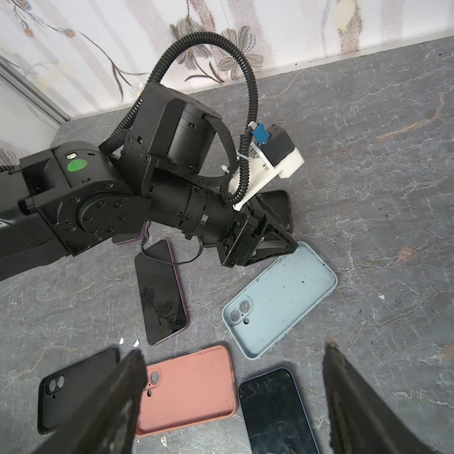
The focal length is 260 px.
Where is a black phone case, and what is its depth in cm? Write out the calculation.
Location: (84, 375)
Endpoints: (37, 416), (106, 348)
Size in pixels = sqrt((106 - 37)^2 + (416 - 348)^2) = 97 px
True size: about 14.4 cm
Distance = focal length * true size / size in pixels = 260 * 14.4 / 97 = 38.6 cm
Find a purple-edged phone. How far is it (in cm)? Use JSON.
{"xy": [159, 286], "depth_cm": 41.1}
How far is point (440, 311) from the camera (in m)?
0.278
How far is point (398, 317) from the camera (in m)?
0.289
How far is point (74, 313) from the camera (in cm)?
46.3
